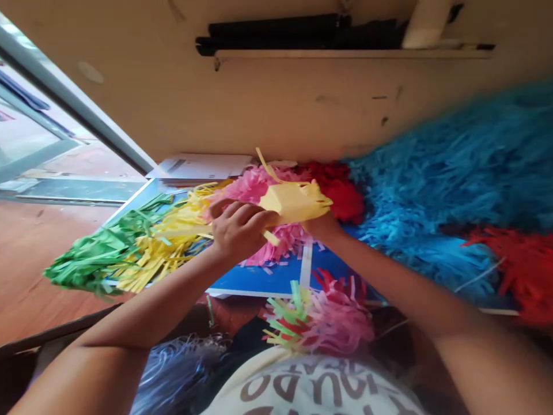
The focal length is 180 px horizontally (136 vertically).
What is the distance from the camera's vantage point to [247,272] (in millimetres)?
445

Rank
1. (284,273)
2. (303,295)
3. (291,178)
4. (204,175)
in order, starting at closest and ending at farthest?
(303,295) → (284,273) → (291,178) → (204,175)

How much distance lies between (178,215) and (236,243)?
38.9 cm

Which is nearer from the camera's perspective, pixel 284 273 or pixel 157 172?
pixel 284 273

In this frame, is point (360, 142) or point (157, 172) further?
point (157, 172)

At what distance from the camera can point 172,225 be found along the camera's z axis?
0.549 m

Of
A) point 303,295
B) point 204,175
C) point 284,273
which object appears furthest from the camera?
point 204,175

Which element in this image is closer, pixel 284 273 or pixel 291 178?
pixel 284 273

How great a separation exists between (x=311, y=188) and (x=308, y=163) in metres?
0.421

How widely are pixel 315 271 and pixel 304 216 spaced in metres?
0.232

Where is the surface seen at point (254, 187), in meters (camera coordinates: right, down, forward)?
(-0.063, -0.080, 0.567)

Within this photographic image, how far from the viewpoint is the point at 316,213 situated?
0.286m

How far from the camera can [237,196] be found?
0.576 meters

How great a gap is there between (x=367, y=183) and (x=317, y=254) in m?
0.334

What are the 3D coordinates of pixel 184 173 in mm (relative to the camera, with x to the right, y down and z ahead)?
(-318, -158, 694)

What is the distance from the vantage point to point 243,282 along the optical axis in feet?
1.408

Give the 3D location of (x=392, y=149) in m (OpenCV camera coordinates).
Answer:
(0.337, -0.223, 0.485)

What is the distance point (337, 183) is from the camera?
0.545 metres

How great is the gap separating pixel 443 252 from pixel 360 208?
0.771 ft

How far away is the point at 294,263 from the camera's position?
44.0 centimetres

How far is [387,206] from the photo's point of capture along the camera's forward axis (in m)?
0.467

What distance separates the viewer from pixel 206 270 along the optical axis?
26.7 centimetres

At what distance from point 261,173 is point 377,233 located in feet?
1.267
